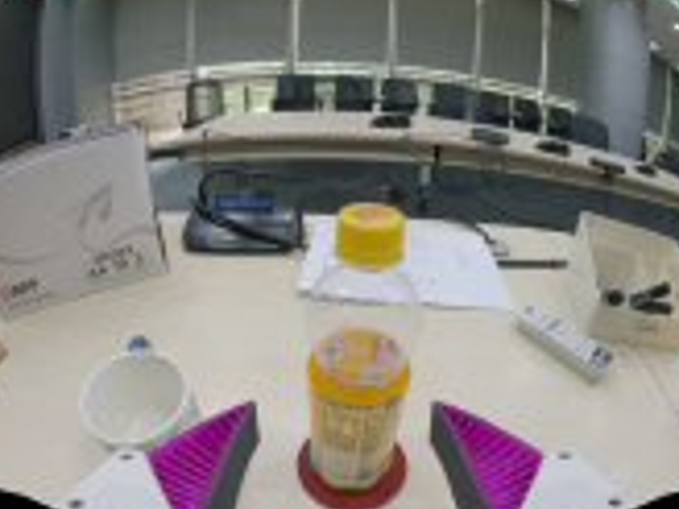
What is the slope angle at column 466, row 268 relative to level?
about 3°
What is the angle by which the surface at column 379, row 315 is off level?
about 66°
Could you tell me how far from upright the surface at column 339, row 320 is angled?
about 17°
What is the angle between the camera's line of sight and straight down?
about 61°
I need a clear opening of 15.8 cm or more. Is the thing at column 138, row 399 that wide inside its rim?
no
